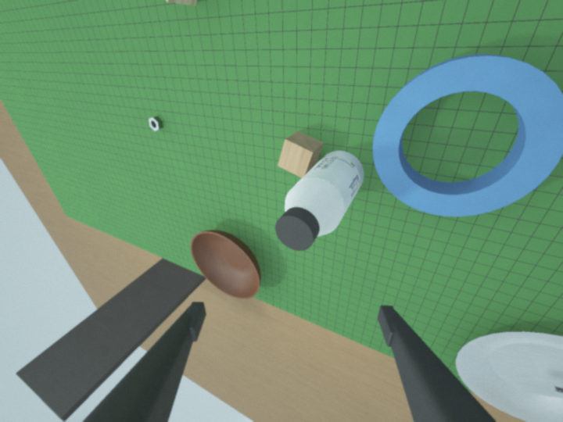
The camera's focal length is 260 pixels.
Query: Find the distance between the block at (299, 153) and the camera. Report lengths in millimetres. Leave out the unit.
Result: 246
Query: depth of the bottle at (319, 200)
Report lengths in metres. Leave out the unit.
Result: 0.192
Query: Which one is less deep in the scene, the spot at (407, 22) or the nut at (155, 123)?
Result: spot at (407, 22)
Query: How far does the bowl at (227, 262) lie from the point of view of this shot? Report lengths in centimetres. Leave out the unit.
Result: 44.3
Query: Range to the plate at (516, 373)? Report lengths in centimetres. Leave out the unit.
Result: 28.5
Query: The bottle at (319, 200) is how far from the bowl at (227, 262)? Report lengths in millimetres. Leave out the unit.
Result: 293
